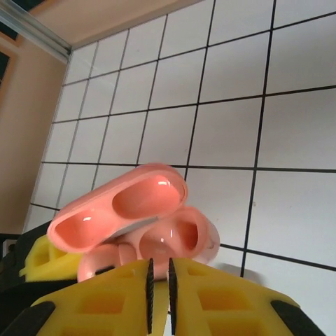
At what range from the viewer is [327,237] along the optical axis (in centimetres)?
28.9

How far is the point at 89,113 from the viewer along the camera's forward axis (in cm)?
58.6

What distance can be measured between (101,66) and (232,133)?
37.4cm

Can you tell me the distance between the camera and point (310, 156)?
1.046ft

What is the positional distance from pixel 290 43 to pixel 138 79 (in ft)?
0.88

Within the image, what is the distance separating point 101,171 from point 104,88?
18.7 centimetres

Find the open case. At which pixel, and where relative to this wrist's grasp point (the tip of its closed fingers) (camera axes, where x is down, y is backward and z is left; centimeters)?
(141, 225), offset (-1.3, -1.6, 0.8)

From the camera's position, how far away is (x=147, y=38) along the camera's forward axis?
21.35 inches

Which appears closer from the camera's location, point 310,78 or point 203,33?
point 310,78

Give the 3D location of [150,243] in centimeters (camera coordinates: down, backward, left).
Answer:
(3.0, -11.0, 0.7)

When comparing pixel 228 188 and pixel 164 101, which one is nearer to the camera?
pixel 228 188

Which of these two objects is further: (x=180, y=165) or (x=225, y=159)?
(x=180, y=165)

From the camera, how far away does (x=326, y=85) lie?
330 mm

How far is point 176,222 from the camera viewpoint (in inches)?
4.24

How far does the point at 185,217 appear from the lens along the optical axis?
0.11m

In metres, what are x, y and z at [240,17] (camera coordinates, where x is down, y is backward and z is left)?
(-0.230, -0.427, -0.110)

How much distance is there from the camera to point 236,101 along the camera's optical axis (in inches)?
15.44

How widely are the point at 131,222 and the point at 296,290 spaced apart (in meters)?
0.26
